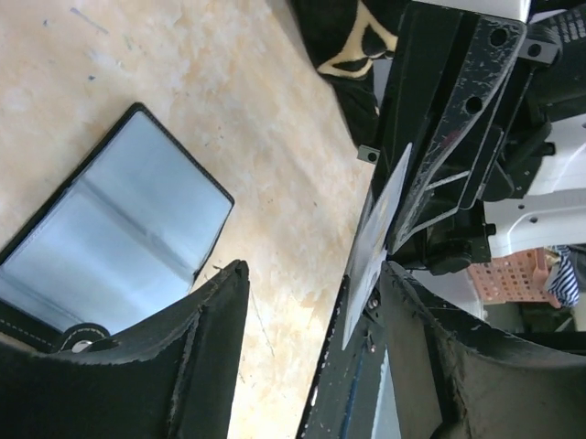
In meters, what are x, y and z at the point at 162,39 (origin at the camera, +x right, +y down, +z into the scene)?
(-0.098, -0.136, 0.302)

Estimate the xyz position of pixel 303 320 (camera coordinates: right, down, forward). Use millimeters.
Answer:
(11, 97, 381)

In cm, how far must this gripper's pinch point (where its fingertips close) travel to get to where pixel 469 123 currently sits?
10.5

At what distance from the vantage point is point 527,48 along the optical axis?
0.629 ft

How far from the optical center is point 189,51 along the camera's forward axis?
322mm

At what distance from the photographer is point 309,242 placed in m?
0.413

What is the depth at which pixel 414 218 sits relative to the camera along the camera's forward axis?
18.8 cm

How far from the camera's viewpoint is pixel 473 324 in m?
0.086

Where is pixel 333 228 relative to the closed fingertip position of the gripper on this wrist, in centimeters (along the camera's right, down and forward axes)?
(4.0, -0.9, 31.0)

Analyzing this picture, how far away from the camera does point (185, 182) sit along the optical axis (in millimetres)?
284

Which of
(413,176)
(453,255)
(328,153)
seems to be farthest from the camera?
(328,153)

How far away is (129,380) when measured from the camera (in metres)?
0.055

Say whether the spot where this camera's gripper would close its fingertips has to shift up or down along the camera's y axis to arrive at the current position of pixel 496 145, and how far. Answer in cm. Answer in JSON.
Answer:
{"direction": "up", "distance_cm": 5.9}

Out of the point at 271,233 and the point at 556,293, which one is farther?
the point at 556,293

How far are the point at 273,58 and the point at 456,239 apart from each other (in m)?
0.278

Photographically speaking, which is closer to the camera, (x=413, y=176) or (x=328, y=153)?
(x=413, y=176)

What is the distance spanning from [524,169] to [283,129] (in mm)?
229

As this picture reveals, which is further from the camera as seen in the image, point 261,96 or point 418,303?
point 261,96

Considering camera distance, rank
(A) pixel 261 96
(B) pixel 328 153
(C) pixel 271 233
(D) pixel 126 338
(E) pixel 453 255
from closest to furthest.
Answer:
(D) pixel 126 338 < (C) pixel 271 233 < (A) pixel 261 96 < (E) pixel 453 255 < (B) pixel 328 153

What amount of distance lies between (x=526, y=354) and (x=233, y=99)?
333 mm

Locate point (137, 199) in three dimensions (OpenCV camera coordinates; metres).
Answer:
(-0.096, -0.012, 0.250)

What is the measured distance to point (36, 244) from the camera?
199mm

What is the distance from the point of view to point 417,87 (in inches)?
7.53

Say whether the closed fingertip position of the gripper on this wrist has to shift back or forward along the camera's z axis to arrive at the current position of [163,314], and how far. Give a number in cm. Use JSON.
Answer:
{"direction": "back", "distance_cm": 5.4}

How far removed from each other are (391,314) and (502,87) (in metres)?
0.137

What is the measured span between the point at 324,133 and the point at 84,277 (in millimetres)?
335

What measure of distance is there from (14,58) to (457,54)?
0.231 metres
